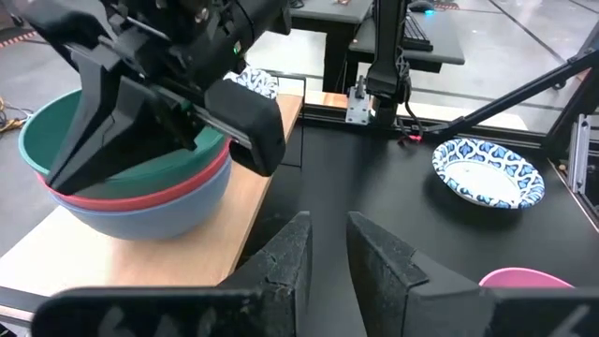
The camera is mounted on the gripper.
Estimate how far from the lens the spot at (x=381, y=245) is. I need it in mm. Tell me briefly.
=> Estimated at 77 millimetres.
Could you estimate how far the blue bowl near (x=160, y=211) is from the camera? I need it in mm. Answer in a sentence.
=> The blue bowl near (x=160, y=211) sits about 217 millimetres away.
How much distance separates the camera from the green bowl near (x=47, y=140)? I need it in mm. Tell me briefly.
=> About 235 millimetres.
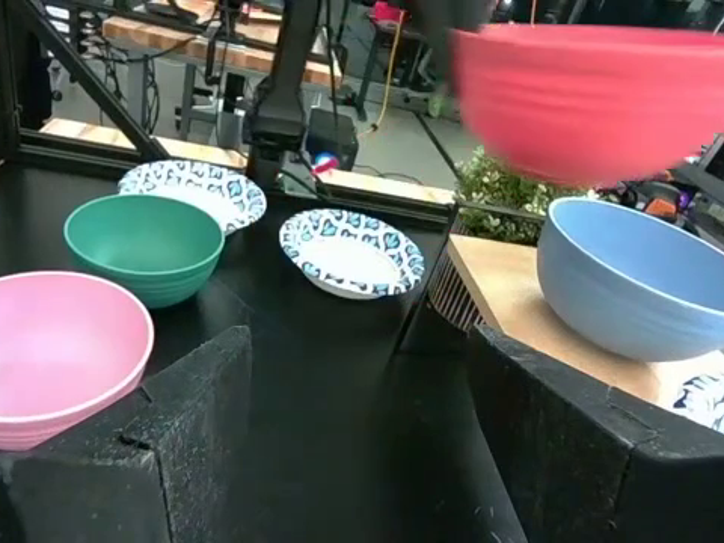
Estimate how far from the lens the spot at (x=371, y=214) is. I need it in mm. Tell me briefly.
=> Estimated at 845 millimetres.
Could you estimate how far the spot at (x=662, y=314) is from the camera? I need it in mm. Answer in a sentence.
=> The spot at (x=662, y=314) sits about 305 millimetres away.
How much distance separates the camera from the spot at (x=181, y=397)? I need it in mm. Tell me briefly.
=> About 70 millimetres.
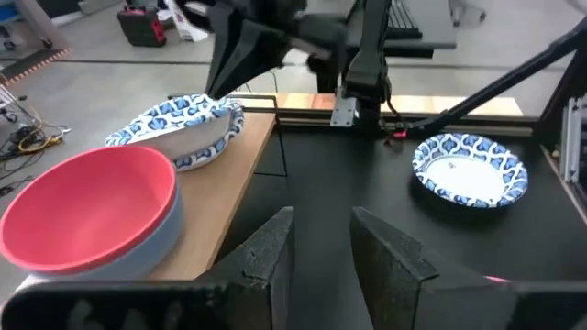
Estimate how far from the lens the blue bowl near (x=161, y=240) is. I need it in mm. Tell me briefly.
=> Estimated at 276 millimetres.
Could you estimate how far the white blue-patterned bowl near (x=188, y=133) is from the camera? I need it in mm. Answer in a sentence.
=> The white blue-patterned bowl near (x=188, y=133) sits about 357 millimetres away.
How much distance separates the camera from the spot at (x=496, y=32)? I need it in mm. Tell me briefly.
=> About 2995 millimetres.
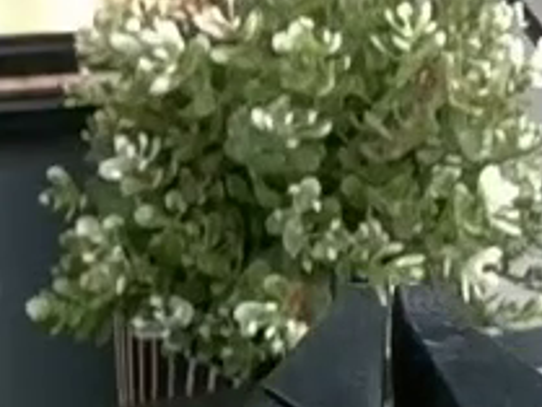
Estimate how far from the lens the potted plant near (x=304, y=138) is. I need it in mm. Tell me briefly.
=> Estimated at 228 millimetres.
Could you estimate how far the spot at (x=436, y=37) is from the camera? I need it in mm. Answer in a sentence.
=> The spot at (x=436, y=37) sits about 230 millimetres away.
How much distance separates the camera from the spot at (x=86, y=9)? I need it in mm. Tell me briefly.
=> About 618 millimetres.
